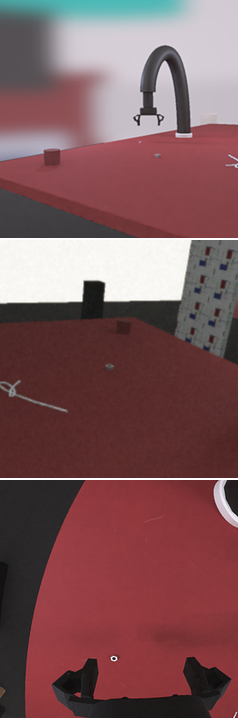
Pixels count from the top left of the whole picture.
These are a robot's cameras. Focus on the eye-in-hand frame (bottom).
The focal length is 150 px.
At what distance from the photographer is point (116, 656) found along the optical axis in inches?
9.01

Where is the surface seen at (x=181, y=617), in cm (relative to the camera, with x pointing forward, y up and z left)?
(21.3, -2.7, -9.3)

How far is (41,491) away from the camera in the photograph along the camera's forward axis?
90.6 centimetres

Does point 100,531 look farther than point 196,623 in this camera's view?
No

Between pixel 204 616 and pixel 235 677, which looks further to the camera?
pixel 235 677

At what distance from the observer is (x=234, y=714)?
29.4 centimetres

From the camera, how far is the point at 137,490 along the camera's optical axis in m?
0.170

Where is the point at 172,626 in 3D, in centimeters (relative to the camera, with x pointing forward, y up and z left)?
(21.7, -4.1, -8.0)

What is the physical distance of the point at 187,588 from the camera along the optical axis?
202mm

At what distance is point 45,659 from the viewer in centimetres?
24.5

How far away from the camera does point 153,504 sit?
175mm

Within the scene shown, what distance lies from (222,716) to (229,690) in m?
0.145

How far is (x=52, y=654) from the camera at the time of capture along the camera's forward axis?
240 mm

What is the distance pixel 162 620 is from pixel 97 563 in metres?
0.122

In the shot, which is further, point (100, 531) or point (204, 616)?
point (204, 616)

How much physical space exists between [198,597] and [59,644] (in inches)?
9.13

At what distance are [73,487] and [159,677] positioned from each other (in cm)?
125.0
